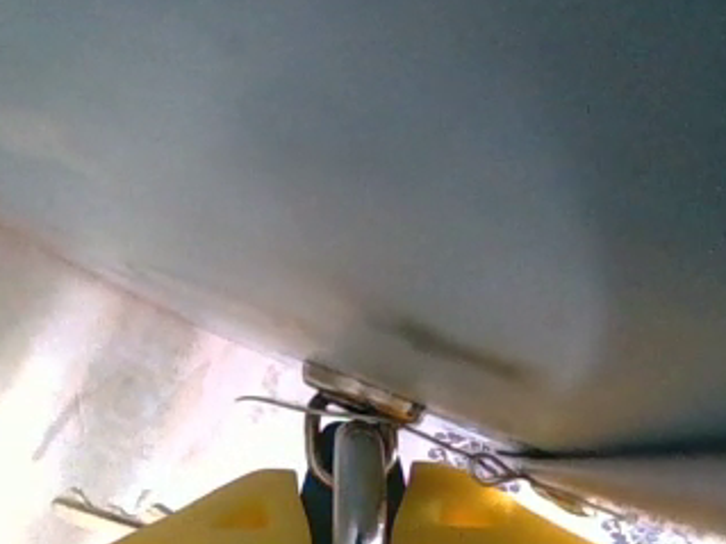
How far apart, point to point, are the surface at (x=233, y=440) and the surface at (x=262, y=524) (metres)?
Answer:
The distance is about 0.154 metres.
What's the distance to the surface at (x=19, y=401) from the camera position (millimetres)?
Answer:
The camera is 115 millimetres from the surface at (x=19, y=401).
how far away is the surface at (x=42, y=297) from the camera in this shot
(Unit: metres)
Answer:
It's roughly 0.110 metres from the lens.
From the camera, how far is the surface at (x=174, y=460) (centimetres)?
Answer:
Maybe 19.0 centimetres.
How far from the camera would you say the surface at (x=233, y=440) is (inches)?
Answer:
About 9.1 inches from the camera.
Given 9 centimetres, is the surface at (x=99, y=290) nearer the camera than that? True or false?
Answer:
False
